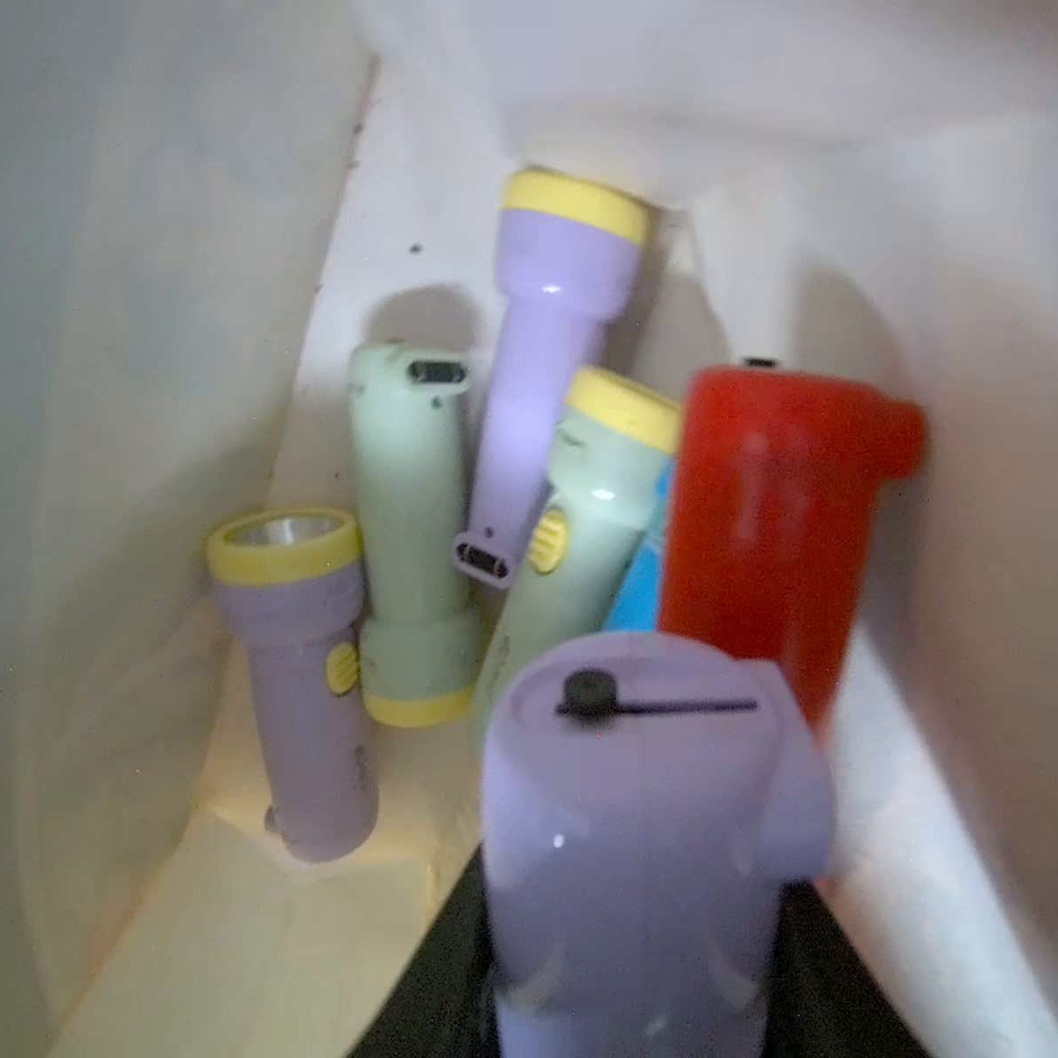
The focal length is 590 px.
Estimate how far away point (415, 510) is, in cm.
17.8
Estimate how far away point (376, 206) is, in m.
0.173
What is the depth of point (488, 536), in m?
0.181
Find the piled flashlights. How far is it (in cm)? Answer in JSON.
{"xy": [413, 539], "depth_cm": 18.0}
